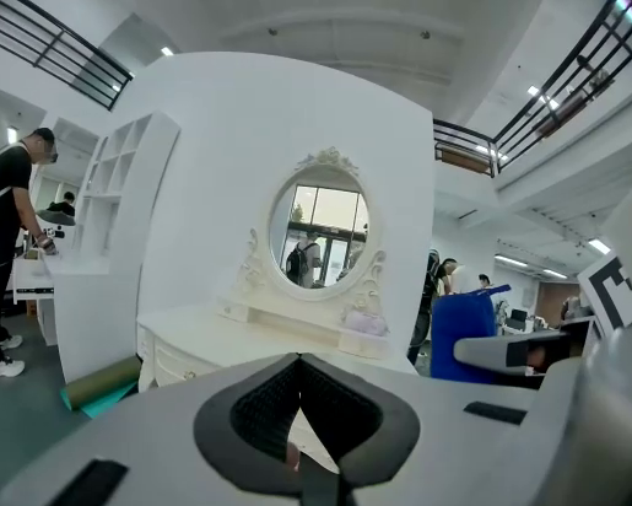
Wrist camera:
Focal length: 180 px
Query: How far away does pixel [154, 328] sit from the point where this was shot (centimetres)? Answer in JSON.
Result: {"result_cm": 43.3}
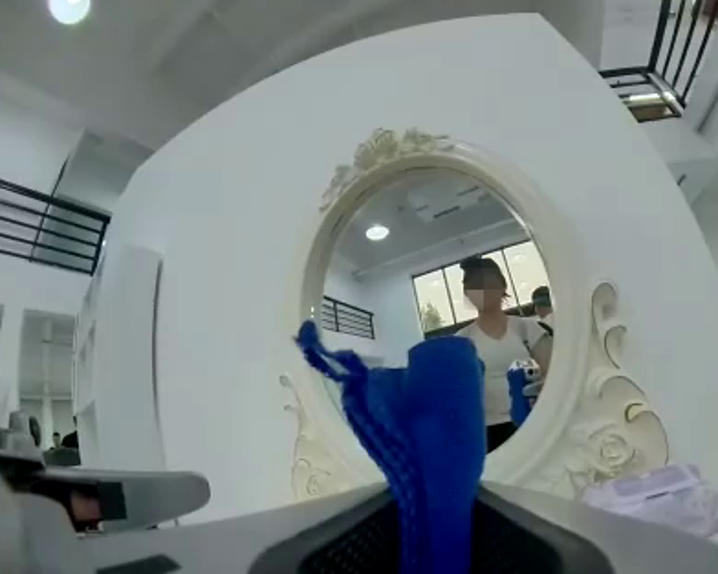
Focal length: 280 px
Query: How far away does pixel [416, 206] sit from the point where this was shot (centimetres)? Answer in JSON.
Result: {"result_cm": 54.3}
